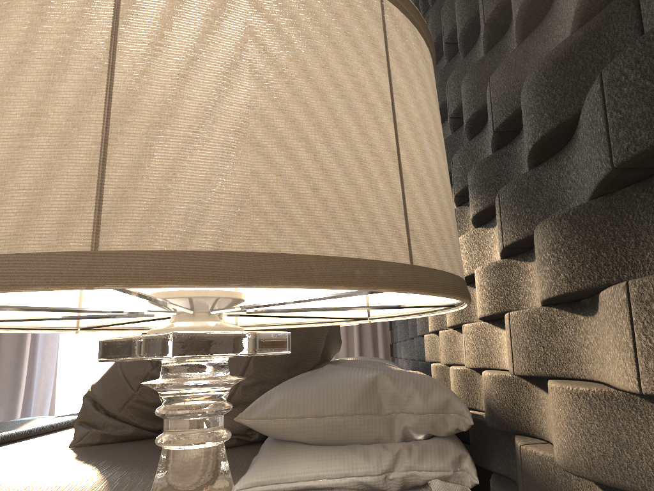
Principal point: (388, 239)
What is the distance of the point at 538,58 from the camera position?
0.80m

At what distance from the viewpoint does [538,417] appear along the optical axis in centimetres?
88

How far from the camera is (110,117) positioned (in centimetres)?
28

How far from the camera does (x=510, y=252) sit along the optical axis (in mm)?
940

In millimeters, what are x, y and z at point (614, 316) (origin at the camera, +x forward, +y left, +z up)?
(531, -213, -73)

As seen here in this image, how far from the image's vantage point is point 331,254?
0.99 feet

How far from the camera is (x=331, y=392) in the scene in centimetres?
116

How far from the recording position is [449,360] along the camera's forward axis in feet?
5.16

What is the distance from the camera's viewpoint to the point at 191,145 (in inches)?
11.2

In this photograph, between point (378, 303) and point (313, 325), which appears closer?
point (378, 303)

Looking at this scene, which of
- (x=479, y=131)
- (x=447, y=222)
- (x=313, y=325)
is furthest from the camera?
(x=479, y=131)

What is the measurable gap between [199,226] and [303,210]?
54 mm

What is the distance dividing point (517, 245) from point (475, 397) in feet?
1.84

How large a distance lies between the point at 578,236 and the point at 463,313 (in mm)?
773

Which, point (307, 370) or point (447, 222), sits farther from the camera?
point (307, 370)

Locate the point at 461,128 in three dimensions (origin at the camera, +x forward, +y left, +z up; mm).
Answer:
(1418, -184, 282)

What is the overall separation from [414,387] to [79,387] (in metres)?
3.70

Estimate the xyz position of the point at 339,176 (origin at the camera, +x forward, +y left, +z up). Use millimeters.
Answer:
(320, 28, 36)

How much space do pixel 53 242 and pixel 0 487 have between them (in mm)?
1202

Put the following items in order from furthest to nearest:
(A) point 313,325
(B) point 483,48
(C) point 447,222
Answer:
1. (B) point 483,48
2. (A) point 313,325
3. (C) point 447,222

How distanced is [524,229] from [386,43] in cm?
51

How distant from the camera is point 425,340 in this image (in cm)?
203
